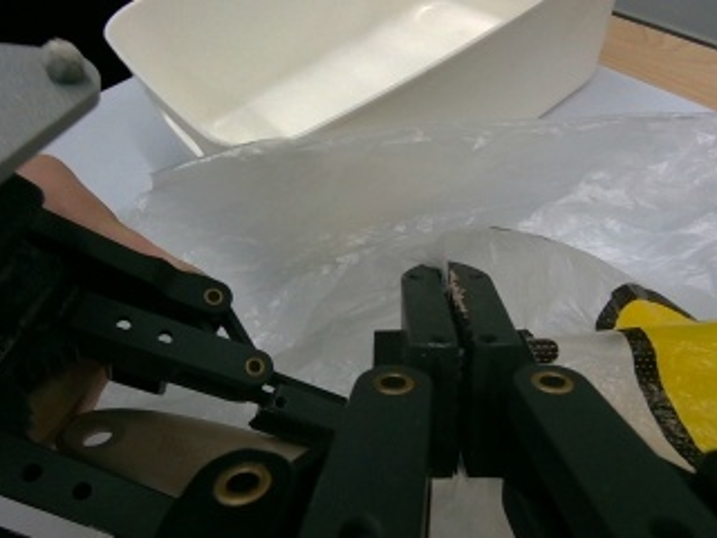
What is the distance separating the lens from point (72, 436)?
13.3 cm

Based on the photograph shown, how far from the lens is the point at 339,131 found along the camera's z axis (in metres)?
0.204

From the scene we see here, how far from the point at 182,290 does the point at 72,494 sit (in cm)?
5.2

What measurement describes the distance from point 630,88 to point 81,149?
40.7 cm

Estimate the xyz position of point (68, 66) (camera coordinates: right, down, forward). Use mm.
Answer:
(-51, -36, 88)

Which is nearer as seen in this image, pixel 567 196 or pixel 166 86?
pixel 567 196

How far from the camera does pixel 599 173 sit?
239 mm

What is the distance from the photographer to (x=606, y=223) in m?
0.232

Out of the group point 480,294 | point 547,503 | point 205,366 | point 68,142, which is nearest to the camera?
point 547,503

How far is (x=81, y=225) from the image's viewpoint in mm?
134

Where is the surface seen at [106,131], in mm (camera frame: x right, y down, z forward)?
(-200, -110, 400)

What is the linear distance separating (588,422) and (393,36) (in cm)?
40.1

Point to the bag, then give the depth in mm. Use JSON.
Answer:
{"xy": [592, 191], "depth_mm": 239}

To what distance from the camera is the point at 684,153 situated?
234 millimetres

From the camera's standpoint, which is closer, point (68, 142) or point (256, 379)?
point (256, 379)

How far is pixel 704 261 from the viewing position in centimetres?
21.0

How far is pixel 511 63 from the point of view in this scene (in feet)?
0.798

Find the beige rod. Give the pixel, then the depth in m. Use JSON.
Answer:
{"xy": [142, 442], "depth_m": 0.132}

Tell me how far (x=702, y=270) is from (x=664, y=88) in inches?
7.24
